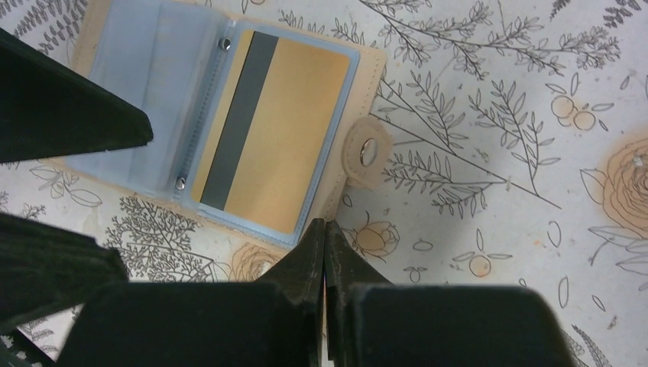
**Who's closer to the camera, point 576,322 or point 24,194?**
Of point 576,322 and point 24,194, the lower depth value goes to point 576,322.

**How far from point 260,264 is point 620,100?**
The distance from point 620,100 to point 260,264 is 17.4 cm.

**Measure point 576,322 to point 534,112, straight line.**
The segment joining point 576,322 and point 534,112 has a length of 9.1 cm.

